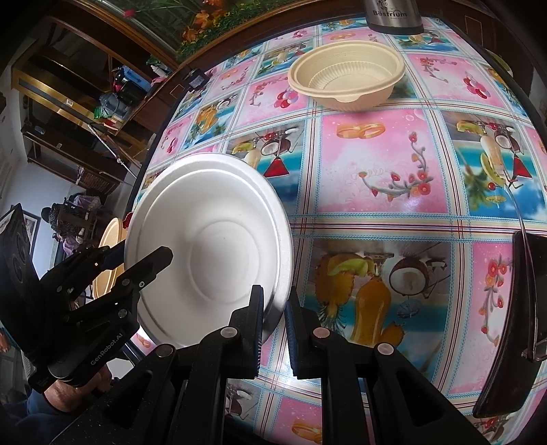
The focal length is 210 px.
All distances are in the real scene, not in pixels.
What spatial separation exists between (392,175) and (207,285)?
0.199 metres

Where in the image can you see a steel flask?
(393,13)

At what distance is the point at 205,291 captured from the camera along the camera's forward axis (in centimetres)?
18.5

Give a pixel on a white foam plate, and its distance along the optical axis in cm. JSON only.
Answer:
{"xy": [211, 246], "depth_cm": 18.9}

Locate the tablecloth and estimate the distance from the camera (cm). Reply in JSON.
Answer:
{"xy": [393, 170], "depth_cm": 16.2}

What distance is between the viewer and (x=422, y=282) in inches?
5.01

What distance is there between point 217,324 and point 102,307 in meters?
0.096

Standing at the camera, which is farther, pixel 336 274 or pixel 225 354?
pixel 336 274

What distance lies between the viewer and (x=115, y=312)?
0.344 ft

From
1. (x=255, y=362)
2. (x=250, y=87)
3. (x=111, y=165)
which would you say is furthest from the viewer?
(x=111, y=165)

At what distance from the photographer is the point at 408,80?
170mm

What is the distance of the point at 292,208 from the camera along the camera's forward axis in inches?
8.07

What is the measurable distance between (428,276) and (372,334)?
2.46 inches

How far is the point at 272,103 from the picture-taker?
0.898 ft

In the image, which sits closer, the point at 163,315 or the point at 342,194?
the point at 163,315

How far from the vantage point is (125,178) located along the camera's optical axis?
287.7 cm

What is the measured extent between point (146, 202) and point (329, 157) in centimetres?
18.1

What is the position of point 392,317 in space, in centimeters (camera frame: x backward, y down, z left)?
(-13.2, 6.2, -9.3)

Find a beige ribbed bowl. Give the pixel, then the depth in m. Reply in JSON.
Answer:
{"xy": [347, 75], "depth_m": 0.216}

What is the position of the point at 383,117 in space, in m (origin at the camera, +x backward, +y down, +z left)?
(-0.178, -0.128, -0.123)

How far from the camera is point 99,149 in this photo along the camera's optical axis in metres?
2.581
